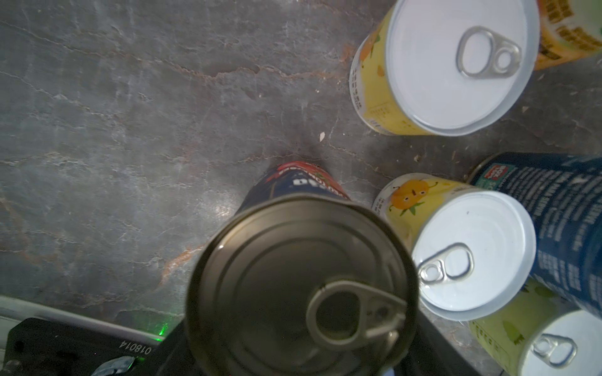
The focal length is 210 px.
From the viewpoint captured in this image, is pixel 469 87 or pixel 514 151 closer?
pixel 469 87

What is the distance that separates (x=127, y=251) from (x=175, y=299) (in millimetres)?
53

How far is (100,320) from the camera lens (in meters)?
0.19

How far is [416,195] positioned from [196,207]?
0.526 feet

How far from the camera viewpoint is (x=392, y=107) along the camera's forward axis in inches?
4.30

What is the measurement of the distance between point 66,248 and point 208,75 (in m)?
0.17

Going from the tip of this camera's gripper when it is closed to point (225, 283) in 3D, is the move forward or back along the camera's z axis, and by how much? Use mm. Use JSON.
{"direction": "back", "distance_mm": 37}

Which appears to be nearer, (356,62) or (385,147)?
(356,62)

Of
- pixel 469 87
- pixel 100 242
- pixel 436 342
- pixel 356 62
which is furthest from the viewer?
pixel 100 242

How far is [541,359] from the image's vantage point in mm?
139

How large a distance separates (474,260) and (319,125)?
127 millimetres

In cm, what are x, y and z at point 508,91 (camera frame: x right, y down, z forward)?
(10.3, -4.2, 10.6)

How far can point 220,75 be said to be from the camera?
0.15 metres

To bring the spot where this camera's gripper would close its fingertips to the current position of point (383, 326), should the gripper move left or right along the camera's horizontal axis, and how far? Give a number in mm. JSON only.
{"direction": "right", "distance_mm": 23}

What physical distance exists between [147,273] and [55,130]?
0.12 m

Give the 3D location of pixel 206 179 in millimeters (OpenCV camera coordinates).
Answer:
(-76, -1, 162)

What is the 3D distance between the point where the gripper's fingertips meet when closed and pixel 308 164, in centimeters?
9.3

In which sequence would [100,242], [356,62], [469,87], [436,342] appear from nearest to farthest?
[436,342] < [469,87] < [356,62] < [100,242]

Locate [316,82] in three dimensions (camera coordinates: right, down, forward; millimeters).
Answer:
(9, -68, 155)

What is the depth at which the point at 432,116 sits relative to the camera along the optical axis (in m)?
0.11

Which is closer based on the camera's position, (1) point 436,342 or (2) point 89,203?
(1) point 436,342

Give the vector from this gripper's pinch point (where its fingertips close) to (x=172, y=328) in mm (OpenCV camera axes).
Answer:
(-117, 71, 92)

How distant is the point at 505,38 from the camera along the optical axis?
10.2 cm

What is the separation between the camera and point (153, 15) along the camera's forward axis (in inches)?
5.53

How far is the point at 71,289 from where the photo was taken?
169 mm

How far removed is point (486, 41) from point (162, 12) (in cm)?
19.2

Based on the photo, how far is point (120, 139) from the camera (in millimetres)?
153
